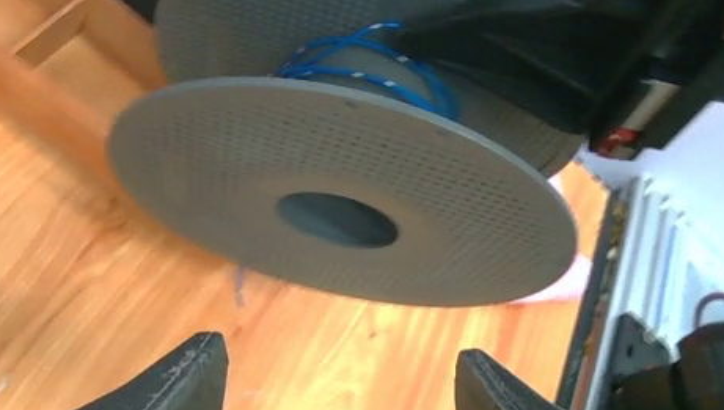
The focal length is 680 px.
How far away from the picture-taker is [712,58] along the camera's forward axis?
204 mm

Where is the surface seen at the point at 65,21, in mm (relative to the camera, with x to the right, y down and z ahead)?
(-187, -115, 431)

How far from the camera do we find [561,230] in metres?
0.254

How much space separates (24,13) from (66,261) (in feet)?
0.585

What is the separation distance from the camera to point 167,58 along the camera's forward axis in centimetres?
30.8

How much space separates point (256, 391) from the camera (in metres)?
0.427

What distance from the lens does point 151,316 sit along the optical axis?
411 mm

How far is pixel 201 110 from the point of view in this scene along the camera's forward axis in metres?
0.229

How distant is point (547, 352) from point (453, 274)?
32.0cm

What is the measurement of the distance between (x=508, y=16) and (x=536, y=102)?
40 millimetres

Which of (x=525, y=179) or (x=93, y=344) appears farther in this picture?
(x=93, y=344)

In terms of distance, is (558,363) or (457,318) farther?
(558,363)

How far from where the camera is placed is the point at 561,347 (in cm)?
60.3

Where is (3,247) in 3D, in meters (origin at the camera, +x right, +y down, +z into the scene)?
(-0.207, 0.024, 0.382)

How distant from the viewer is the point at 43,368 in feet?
1.191

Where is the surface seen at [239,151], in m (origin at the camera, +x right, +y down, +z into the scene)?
(-0.044, -0.019, 0.246)

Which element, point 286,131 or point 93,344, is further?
point 93,344

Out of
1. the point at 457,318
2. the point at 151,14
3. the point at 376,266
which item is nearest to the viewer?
the point at 376,266

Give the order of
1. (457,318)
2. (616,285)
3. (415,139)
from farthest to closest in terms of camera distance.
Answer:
(616,285), (457,318), (415,139)

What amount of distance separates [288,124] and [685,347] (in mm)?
446

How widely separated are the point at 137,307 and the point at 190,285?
0.128ft

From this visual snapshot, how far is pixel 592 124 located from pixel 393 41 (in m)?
0.082

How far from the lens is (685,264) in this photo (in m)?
0.784
